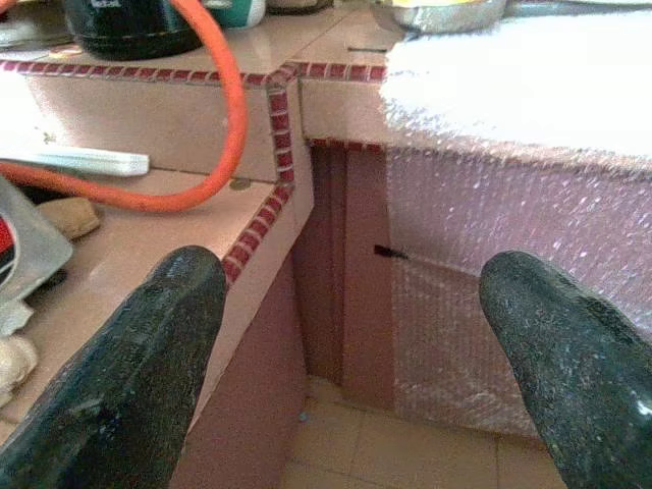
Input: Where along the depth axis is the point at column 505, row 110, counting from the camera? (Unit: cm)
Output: 32.7 centimetres
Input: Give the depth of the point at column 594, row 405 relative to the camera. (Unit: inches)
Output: 2.5 inches
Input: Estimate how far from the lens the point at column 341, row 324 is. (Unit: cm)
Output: 66.3 centimetres
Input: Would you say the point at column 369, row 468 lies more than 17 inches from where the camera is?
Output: yes
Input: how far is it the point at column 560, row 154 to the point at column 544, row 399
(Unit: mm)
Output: 310 millimetres
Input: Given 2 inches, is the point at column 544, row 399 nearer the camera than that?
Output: no
